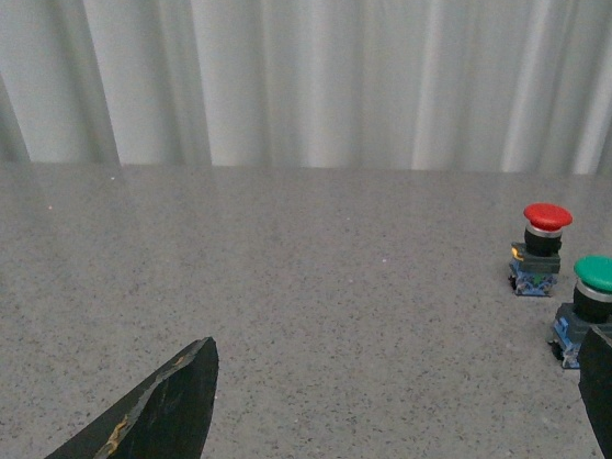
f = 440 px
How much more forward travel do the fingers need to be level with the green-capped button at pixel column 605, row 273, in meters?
0.159

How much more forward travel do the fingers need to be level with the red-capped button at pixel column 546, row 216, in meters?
0.244

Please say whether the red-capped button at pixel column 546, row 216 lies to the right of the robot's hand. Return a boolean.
true

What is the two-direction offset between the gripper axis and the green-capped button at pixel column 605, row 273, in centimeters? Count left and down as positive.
[-15.6, 8.1]

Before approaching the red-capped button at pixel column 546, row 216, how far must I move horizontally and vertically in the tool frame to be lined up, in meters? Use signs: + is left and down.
[-0.150, 0.080]

